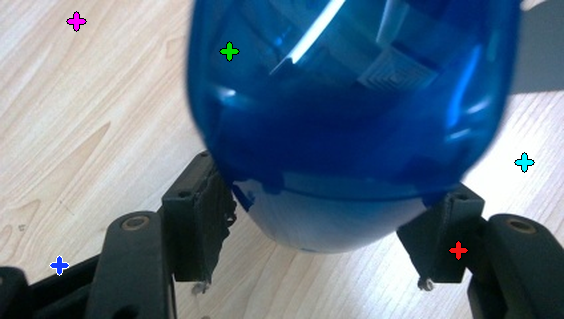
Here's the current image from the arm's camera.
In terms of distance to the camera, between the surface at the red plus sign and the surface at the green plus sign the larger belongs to the surface at the green plus sign.
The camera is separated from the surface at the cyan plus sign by 18 cm.
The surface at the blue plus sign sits 19 cm from the camera.
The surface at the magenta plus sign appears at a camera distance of 23 cm.
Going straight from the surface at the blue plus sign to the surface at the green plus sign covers 19 cm.
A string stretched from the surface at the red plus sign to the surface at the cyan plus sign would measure 15 cm.
